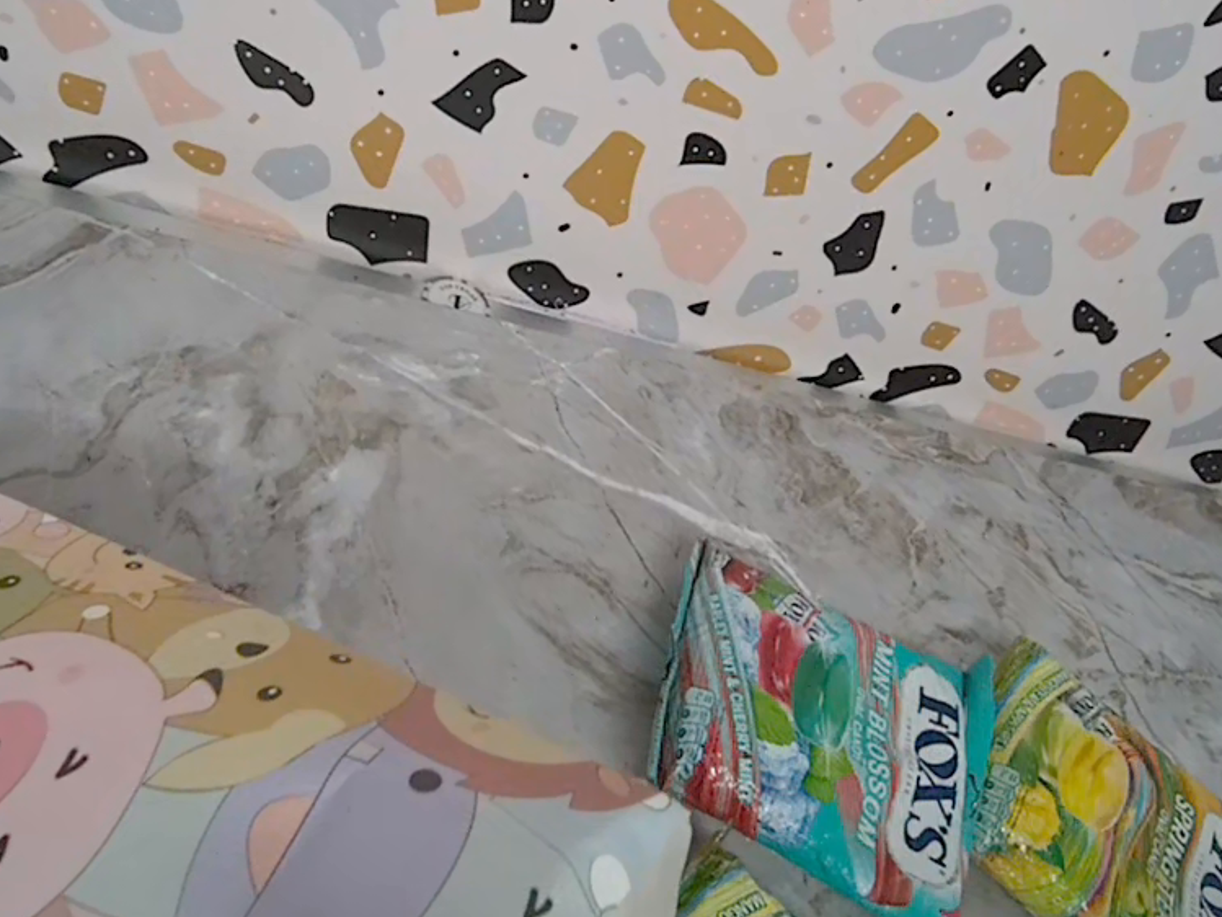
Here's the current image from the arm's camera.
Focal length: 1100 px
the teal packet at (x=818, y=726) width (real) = 14 cm
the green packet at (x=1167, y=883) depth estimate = 48 cm
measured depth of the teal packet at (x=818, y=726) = 45 cm
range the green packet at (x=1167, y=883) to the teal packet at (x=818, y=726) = 17 cm
